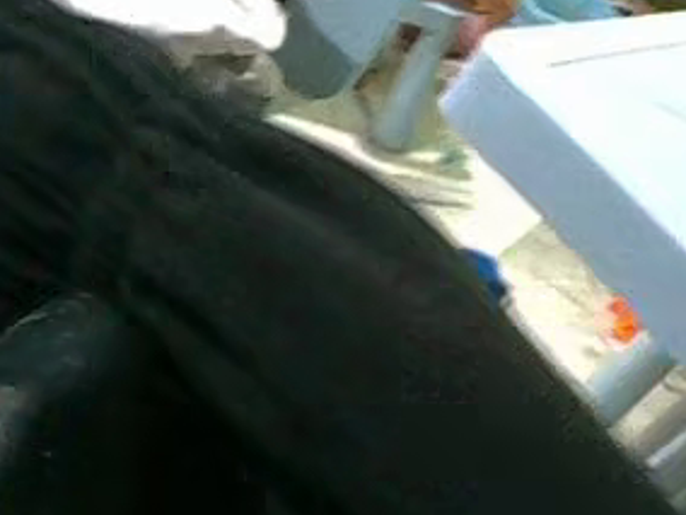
Input: How far back is the spot at (561,110) relative to the spot at (129,59), as seen by the camera?
Output: about 307 mm
Input: Of the spot at (303,160) and the spot at (537,51), is the latter farther from the camera?
Output: yes
Input: Let me check the distance from the spot at (537,51) to the spot at (129,59).
Output: about 363 mm
Input: Give an estimate of the distance between the spot at (561,110) and the spot at (59,141).
Output: about 337 mm
Input: Give me the range from the camera to the spot at (160,424).
Output: about 95 mm
Input: Can you tell how far the spot at (363,330) is from the camera?
Output: about 95 mm
Input: What's the z-distance of the spot at (59,141) from the camera?
Output: about 104 mm
Input: Length of the straight line joining the spot at (160,424) and the spot at (363,330)?
Output: about 21 mm
